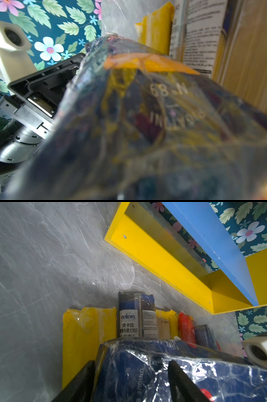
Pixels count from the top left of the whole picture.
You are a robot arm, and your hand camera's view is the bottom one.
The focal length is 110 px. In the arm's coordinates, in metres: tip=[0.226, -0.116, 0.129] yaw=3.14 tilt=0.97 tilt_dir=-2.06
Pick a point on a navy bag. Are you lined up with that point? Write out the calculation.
Navy bag: at (129, 319)
Spot straight below the gripper: (131, 367)
Offset right in the image ≈ 0.055 m
Offset up in the image ≈ 0.061 m
Image right, in the arm's axes = (cos(yaw), sin(yaw)) = (cos(3.14), sin(3.14)) = (-1.000, 0.002)
Image up, in the arm's axes = (-sin(yaw), cos(yaw)) = (-0.002, -1.000)
Move = offset right × image right + offset up × image up = 0.055 × (-1.000, 0.002) + 0.061 × (-0.002, -1.000) = (-0.055, -0.061) m
Target = tip + move = (0.226, -0.116) + (-0.055, -0.061) = (0.171, -0.177) m
Length of the move = √((-0.055)² + (-0.061)²) = 0.082 m
Lined up (within 0.02 m)? 0.082 ≥ 0.02, so no
